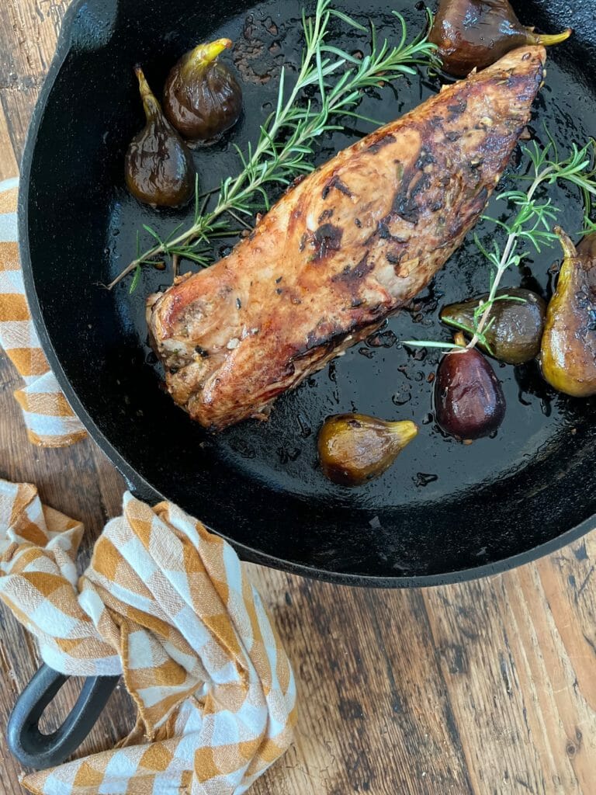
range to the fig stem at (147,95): 17 inches
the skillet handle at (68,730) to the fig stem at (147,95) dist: 12 inches
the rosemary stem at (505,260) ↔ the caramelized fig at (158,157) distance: 7 inches
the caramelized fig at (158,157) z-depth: 18 inches
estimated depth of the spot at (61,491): 19 inches
